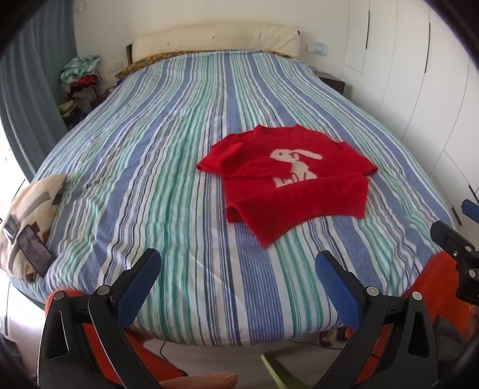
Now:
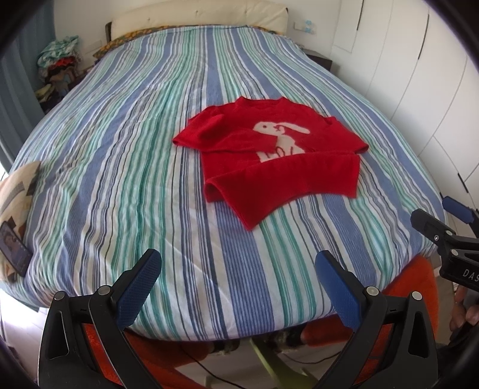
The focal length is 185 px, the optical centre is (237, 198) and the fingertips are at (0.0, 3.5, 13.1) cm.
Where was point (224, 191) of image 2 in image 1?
[243, 213]
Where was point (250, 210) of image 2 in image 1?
[267, 230]
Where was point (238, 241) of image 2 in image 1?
[254, 257]
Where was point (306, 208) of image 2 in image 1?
[316, 228]
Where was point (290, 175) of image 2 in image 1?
[303, 199]
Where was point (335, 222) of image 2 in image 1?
[343, 240]
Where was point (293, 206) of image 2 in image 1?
[305, 227]
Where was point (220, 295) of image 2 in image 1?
[236, 303]
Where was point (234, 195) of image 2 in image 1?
[252, 217]
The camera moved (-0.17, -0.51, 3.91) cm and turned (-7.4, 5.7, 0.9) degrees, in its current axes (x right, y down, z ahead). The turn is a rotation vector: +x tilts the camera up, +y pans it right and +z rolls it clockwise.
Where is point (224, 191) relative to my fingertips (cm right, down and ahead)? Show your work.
In image 1: (243, 213)
Lens distortion: small
Without the rotation = (243, 213) rotated by (7.4, -5.7, -0.9) degrees = (225, 189)
Parallax in y = 189 - 191 = -2 px, too small to triangulate
Depth by eye ~ 29.4 cm
Right of the camera = (x - centre x) * depth / focal length = (224 - 237) * 29.4 / 185 = -2.1 cm
Down from the camera = (y - centre y) * depth / focal length = (191 - 198) * 29.4 / 185 = -1.1 cm
Offset = (right, down, depth) - fingertips = (-2.1, -1.1, 29.4) - (0.0, 3.5, 13.1) = (-2.1, -4.6, 16.3) cm
Is that point where the fingertips would close? no
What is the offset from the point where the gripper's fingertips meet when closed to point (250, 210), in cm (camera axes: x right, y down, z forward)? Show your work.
In image 1: (267, 230)
Lens distortion: small
Without the rotation = (267, 230) rotated by (7.4, -5.7, -0.9) degrees = (248, 205)
Parallax in y = 205 - 210 = -5 px, too small to triangulate
Depth by eye ~ 29.9 cm
Right of the camera = (x - centre x) * depth / focal length = (250 - 237) * 29.9 / 185 = 2.1 cm
Down from the camera = (y - centre y) * depth / focal length = (210 - 198) * 29.9 / 185 = 1.9 cm
Offset = (right, down, depth) - fingertips = (2.1, 1.9, 29.9) - (0.0, 3.5, 13.1) = (2.1, -1.6, 16.8) cm
Is that point where the fingertips would close? no
